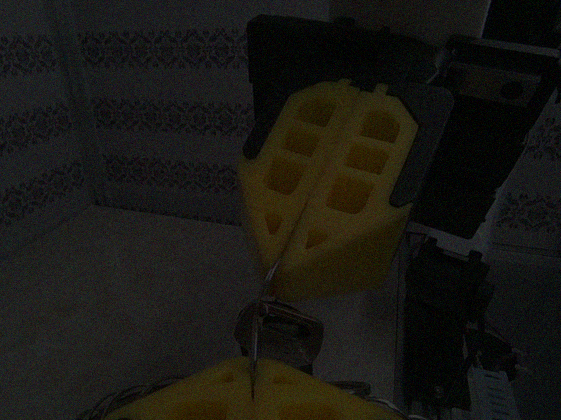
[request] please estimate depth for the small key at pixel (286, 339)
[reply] Roughly 11.0 cm.
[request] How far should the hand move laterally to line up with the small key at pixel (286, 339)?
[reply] 0.9 cm to the right.
